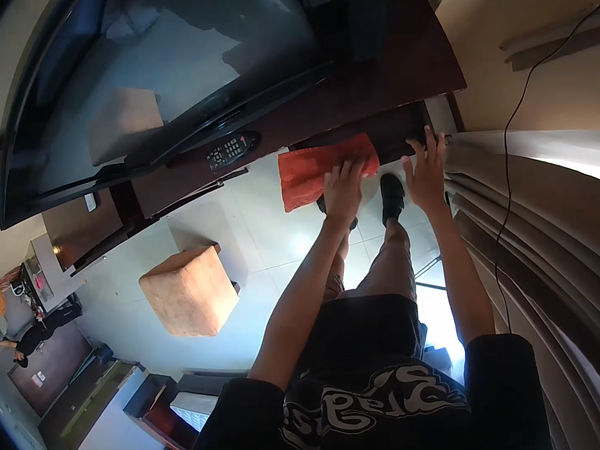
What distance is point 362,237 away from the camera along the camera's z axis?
1.293m

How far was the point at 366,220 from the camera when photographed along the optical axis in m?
1.251

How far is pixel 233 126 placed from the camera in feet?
1.739

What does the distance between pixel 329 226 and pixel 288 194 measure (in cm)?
13.7

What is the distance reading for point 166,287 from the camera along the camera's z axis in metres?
1.168

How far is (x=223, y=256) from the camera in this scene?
5.210ft

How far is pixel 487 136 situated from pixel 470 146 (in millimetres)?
116

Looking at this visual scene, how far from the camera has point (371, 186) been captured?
3.928ft

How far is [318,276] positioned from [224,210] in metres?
1.166

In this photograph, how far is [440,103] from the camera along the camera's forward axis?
0.960 meters

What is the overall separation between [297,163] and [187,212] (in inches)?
49.02

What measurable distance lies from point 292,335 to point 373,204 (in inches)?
39.00

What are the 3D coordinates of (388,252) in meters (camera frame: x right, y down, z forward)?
(0.260, 0.083, 0.725)

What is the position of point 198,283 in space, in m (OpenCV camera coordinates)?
(-0.534, 0.300, 1.231)

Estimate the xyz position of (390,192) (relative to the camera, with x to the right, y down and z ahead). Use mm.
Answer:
(435, -156, 1172)

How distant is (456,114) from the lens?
0.960 metres

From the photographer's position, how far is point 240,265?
157.1 cm
